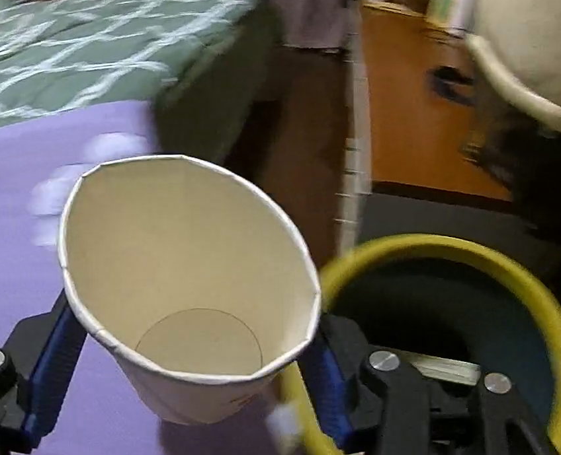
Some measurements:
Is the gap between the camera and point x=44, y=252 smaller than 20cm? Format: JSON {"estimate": false}
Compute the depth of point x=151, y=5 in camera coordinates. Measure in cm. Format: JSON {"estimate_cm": 148.9}
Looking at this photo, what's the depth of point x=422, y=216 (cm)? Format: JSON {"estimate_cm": 61.8}
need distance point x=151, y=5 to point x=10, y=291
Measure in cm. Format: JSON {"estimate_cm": 166.0}
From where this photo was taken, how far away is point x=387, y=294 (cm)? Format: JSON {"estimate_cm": 35.2}
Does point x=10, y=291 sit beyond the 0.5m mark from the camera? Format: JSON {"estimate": false}
